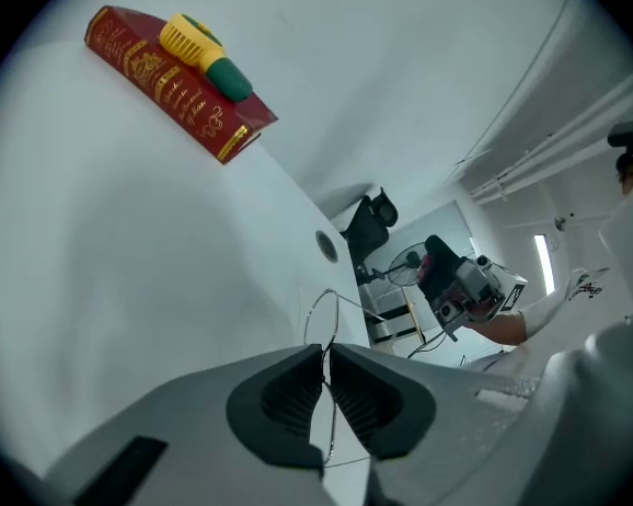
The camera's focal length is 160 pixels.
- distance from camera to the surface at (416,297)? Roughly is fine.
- 268 centimeters
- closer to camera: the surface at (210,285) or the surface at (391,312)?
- The surface at (210,285)
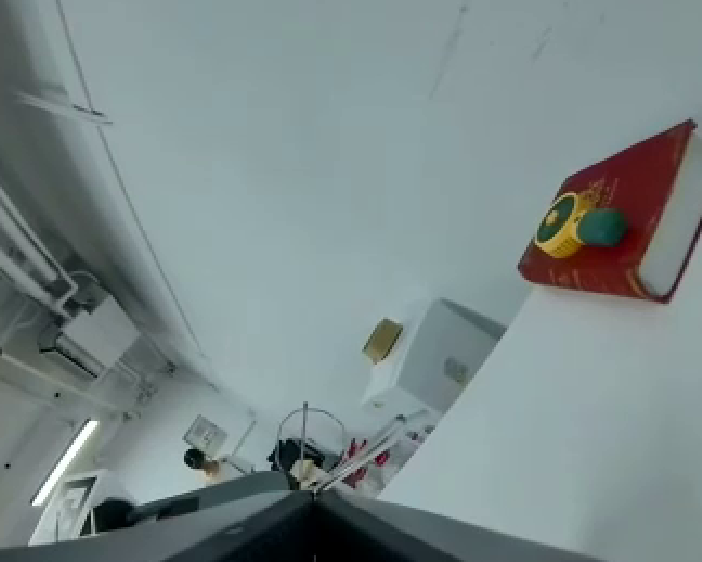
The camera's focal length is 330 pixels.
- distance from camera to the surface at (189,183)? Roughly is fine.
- 109 centimeters
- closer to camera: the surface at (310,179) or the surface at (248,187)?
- The surface at (310,179)
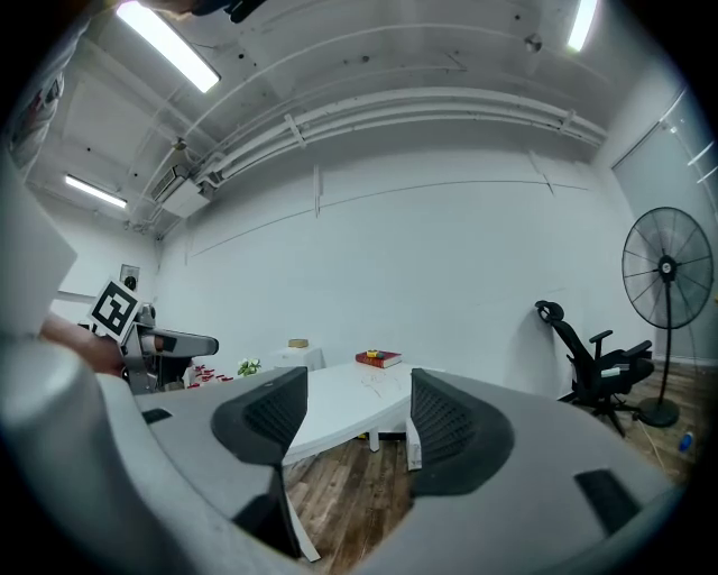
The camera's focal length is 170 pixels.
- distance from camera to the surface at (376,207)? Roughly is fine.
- 149 centimeters
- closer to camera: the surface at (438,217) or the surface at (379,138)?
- The surface at (438,217)
